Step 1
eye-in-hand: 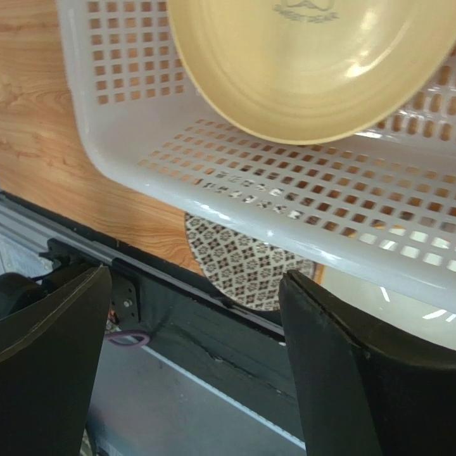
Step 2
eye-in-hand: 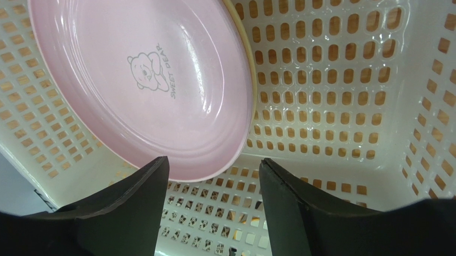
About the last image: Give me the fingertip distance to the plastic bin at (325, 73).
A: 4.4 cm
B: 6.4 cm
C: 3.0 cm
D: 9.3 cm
D

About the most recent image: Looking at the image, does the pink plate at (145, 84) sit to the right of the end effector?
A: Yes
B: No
B

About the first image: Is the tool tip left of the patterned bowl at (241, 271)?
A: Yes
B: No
A

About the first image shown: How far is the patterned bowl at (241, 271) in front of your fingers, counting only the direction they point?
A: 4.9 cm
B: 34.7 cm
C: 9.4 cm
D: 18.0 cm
C

